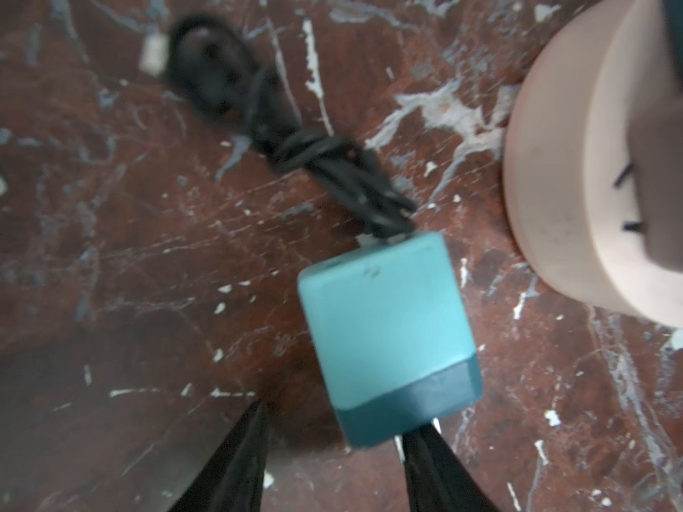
As far as I can tell, the surface at x=246, y=327 is 9cm from the camera.
In camera coordinates, the surface at x=468, y=118 has a depth of 10cm.
The surface at x=654, y=145 appears at a camera distance of 7cm.
The surface at x=266, y=79 sits 8cm from the camera.
